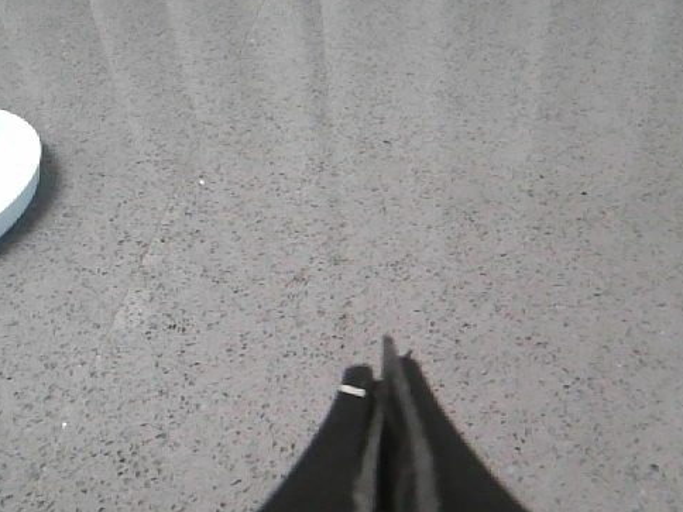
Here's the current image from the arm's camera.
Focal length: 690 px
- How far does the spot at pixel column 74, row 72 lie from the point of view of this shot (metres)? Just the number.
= 0.538
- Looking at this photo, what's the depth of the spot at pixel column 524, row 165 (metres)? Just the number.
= 0.407
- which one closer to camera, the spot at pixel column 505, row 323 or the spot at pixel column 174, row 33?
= spot at pixel column 505, row 323
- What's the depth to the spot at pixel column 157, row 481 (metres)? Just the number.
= 0.267
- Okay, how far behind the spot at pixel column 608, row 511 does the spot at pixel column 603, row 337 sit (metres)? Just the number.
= 0.059
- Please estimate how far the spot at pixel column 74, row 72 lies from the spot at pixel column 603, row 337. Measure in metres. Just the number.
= 0.433
